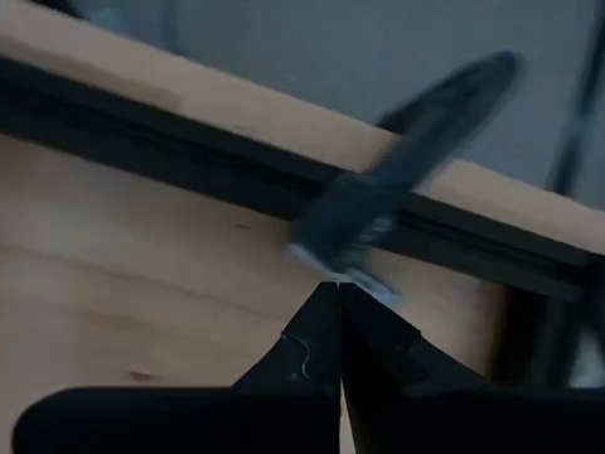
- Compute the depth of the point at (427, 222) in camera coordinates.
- 0.133 meters
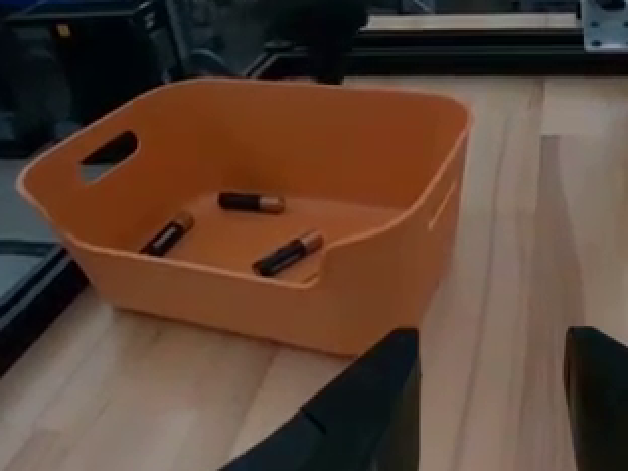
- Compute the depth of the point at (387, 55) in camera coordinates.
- 0.596 meters
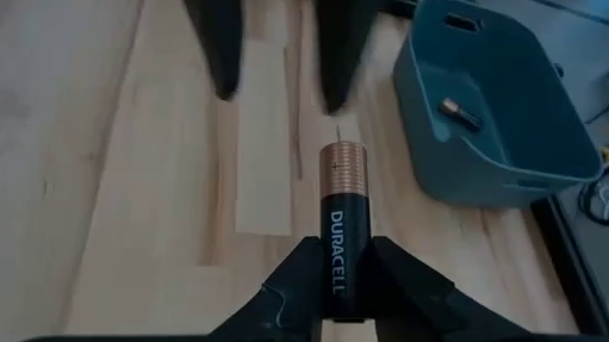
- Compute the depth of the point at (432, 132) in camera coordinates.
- 0.321 meters
